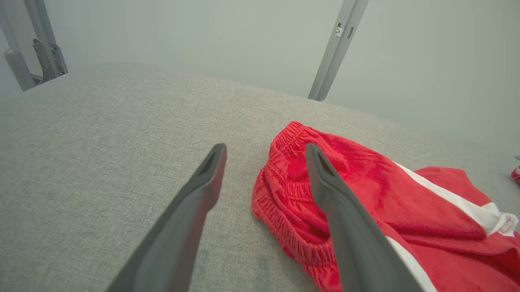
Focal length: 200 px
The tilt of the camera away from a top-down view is 48°.
